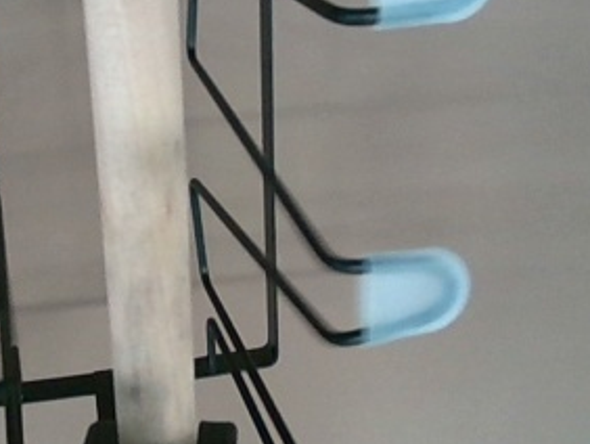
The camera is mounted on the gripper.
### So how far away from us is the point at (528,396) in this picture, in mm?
514 mm

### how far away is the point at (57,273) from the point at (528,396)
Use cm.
29.1 cm

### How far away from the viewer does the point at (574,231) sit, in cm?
46.3 cm

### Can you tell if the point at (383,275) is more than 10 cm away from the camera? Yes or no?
yes

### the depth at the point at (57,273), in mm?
418 mm

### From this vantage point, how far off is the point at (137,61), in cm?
11.5 cm

